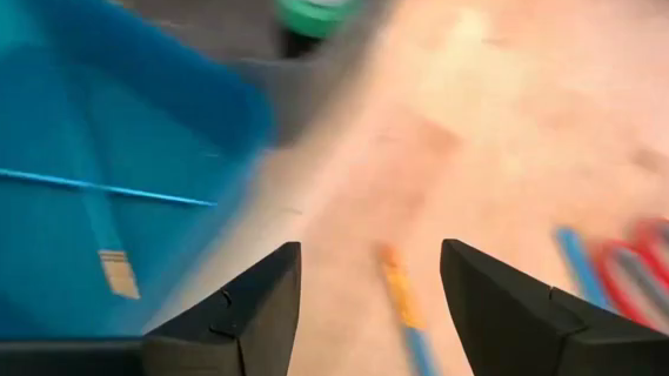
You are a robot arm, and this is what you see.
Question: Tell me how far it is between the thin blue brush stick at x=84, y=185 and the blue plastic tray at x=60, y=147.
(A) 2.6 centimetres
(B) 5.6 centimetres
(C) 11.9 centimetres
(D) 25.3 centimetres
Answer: A

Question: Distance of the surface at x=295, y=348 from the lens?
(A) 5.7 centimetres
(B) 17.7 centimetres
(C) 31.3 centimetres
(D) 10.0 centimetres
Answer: B

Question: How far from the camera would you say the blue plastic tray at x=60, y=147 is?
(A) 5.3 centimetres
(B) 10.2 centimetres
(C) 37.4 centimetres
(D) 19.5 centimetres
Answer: D

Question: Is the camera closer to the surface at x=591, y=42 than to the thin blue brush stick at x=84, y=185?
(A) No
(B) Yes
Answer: A

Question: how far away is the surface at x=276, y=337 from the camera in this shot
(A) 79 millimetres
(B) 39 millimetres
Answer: A

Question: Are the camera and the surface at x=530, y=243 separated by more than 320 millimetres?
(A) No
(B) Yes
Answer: A

